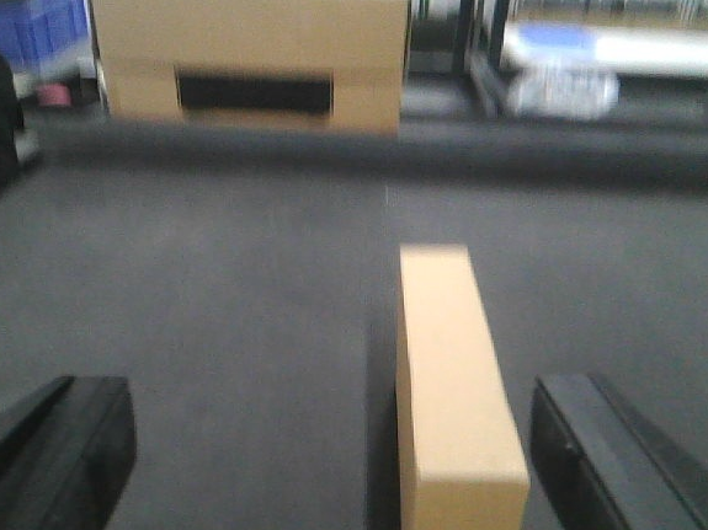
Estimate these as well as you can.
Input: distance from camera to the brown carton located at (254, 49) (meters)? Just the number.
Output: 0.908
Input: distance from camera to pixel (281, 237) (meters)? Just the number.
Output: 0.795
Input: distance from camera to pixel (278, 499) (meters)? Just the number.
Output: 0.462
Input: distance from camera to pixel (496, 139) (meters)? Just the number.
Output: 0.954
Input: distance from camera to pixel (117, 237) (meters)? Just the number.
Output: 0.774
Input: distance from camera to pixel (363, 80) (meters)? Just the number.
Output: 0.941
